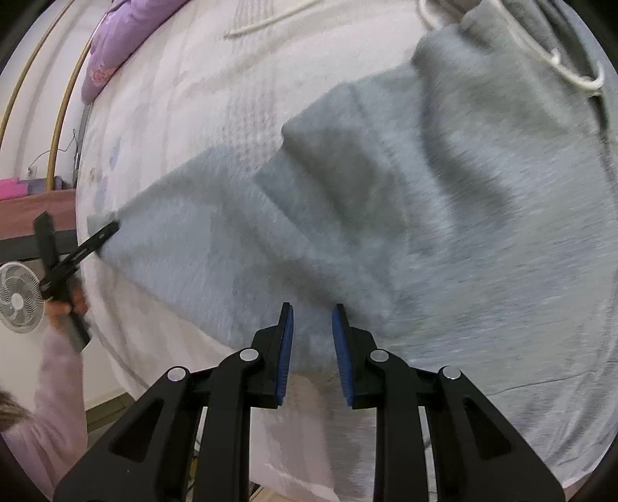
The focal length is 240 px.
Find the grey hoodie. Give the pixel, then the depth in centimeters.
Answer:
[444,232], 10.0 centimeters

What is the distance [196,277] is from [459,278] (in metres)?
0.176

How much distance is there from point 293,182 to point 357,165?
4.0 centimetres

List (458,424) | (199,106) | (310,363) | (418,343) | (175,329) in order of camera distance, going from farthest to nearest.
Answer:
(175,329) > (199,106) > (310,363) > (418,343) > (458,424)

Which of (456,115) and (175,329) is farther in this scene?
(175,329)

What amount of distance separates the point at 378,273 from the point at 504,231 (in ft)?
0.226

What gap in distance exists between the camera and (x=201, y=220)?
0.169 metres

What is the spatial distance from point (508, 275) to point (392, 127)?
0.308 ft

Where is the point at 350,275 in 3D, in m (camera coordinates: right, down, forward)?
(0.022, 0.013, 0.123)

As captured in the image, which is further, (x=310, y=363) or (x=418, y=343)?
(x=310, y=363)

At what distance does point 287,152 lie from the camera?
0.135 meters

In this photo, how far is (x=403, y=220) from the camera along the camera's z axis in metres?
0.108

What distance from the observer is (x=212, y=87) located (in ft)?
0.536

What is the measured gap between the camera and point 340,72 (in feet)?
0.372

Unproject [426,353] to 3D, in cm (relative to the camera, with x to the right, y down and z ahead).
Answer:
(6.1, 5.3, 10.4)

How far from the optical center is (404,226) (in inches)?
4.26

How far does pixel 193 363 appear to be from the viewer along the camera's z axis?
22.0cm

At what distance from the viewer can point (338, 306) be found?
11.5 cm
